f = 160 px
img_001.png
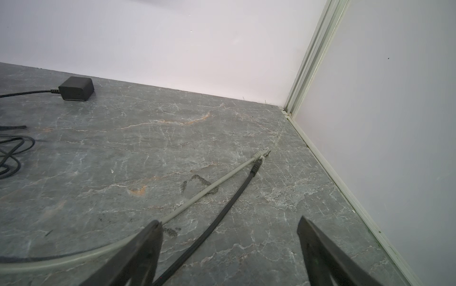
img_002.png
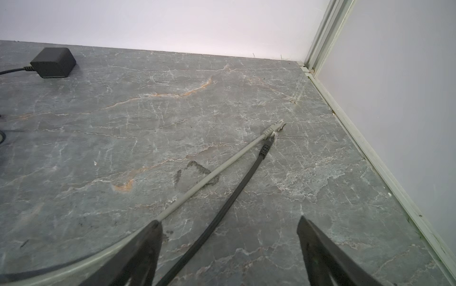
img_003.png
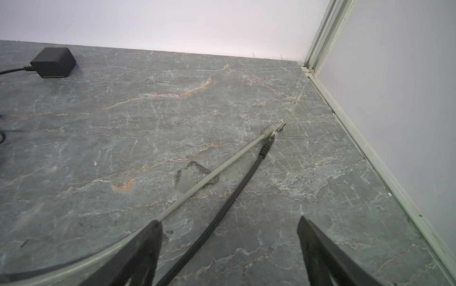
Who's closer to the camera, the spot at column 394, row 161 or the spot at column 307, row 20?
The spot at column 394, row 161

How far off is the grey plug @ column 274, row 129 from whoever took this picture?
23.3 centimeters

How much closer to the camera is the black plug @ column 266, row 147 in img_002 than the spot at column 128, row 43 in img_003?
15.9 centimeters

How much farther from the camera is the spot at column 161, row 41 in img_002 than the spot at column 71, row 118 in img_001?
10.5 centimeters

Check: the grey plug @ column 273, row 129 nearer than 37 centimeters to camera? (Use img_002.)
Yep

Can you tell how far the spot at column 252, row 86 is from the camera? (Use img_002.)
31.1 centimeters

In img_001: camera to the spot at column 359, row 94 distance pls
33.7 centimeters

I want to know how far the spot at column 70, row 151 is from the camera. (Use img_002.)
18.6 centimeters

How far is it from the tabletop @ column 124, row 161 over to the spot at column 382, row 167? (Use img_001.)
42.8 centimeters

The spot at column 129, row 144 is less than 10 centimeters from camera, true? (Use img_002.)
Nope

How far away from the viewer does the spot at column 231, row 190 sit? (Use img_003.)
17.8 centimeters

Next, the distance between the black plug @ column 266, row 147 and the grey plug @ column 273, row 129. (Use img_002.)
3.5 centimeters

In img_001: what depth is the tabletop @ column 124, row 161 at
22.5 centimeters

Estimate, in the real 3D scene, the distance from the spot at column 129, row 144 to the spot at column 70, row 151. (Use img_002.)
6.3 centimeters

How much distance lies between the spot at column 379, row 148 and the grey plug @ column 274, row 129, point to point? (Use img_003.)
21.2 centimeters

